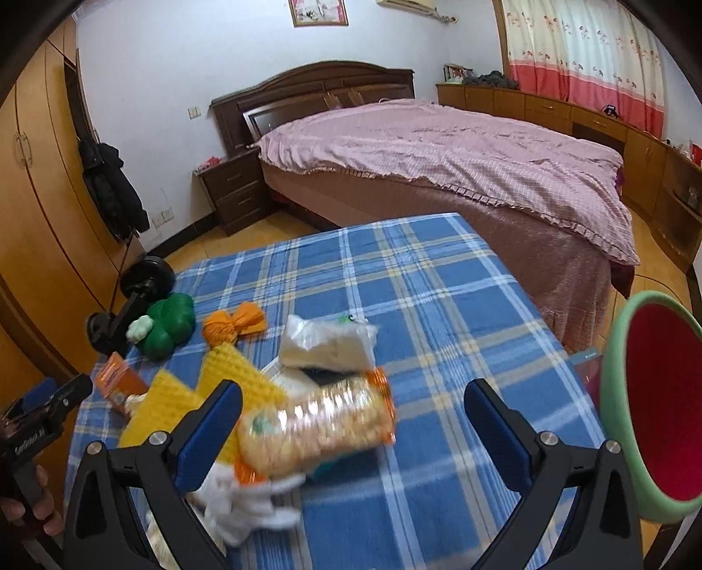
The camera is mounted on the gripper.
Q1. depth of the bed at column 439, row 149
A1. 0.766 meters

Q2. The cracker packet at column 316, row 428 is how far from the camera?
A2. 0.135 meters

Q3. Along the viewing direction, how far away is the surface at column 152, row 191?
A3. 1.438 meters

Q4. Going by depth from the camera, is the surface at column 359, row 465 the nearer one relative to the surface at column 414, row 110? Yes or no?
A4. yes

Q5. The surface at column 370, row 357 — depth?
A5. 0.162 meters

Q6. Measure how far the surface at column 370, row 357 and the cracker packet at column 316, row 428 are from each other.
A6. 0.053 meters

Q7. Depth of the surface at column 258, row 155 from the viewer?
A7. 1.513 meters

